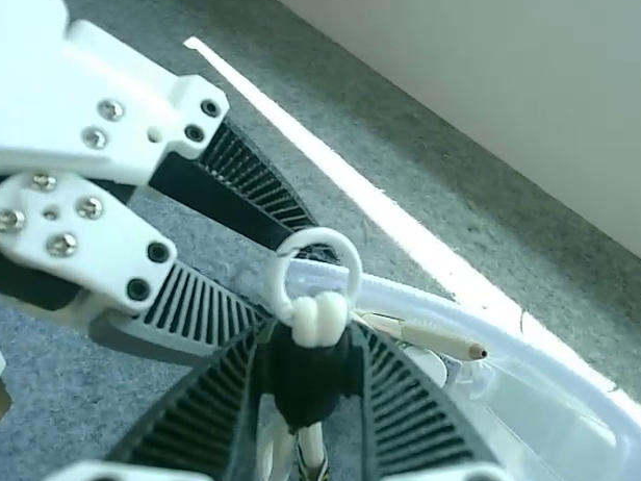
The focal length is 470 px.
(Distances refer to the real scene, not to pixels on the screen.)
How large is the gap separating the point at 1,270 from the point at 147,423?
47 mm

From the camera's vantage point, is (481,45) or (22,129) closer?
(22,129)

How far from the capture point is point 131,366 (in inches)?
10.92

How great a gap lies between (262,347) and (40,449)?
19.5 centimetres

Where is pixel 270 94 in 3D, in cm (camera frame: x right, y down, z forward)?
(-5.5, -16.0, 51.6)

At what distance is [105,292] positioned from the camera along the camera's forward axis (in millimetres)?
106

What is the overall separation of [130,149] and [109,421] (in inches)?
7.79

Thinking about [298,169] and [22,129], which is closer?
[22,129]

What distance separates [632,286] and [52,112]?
49.0 centimetres

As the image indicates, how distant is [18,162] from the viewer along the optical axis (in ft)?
0.313

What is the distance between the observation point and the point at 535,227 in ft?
1.515

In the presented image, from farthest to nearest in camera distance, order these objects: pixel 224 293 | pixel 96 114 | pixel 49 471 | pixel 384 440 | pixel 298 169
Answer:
pixel 298 169 > pixel 49 471 > pixel 224 293 > pixel 96 114 > pixel 384 440

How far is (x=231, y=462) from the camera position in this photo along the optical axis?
0.254 feet

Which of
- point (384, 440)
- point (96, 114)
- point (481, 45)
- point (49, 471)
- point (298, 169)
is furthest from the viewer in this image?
point (481, 45)

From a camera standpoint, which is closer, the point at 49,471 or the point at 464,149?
the point at 49,471

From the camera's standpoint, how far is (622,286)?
431mm

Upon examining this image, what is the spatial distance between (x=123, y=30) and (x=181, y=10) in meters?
0.098

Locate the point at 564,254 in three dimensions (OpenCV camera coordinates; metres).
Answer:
(0.234, 0.013, 0.444)

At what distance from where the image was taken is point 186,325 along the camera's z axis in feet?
0.416

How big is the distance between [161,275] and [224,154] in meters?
0.043

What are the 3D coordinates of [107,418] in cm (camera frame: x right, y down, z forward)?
(-11.4, 9.5, 25.6)

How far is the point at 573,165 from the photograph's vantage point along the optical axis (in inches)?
19.03

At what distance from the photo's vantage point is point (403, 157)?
0.491 meters
